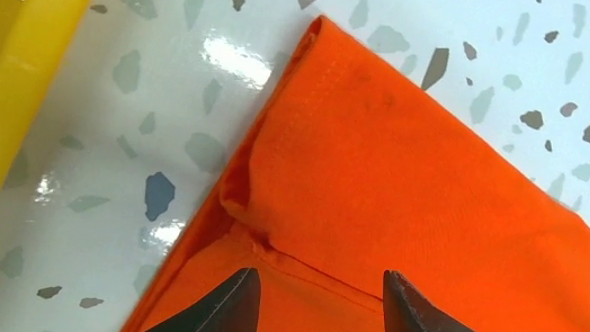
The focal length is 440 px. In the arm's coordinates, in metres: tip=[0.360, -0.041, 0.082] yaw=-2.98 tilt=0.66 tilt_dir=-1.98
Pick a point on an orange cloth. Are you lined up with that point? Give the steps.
Orange cloth: pixel (355, 179)
Where the gripper would land if lowered straight down: (273, 221)
Offset right in the image: about 0.044 m
Offset up in the image: about 0.014 m
Image right, in the arm's axes = (cos(yaw), sin(yaw)) = (cos(-2.98), sin(-2.98)) = (-0.987, -0.161)
Image up, in the arm's axes = (-sin(yaw), cos(yaw)) = (0.161, -0.987)
Move = offset right * image right + offset up * image up = 0.044 * (-0.987, -0.161) + 0.014 * (0.161, -0.987) = (-0.041, -0.021) m
Goal = tip + move = (0.360, -0.041) + (-0.041, -0.021) = (0.319, -0.062) m
Length of the move = sqrt((-0.041)^2 + (-0.021)^2) = 0.046 m
Lined up (within 0.02 m)? 0.046 >= 0.02, so no
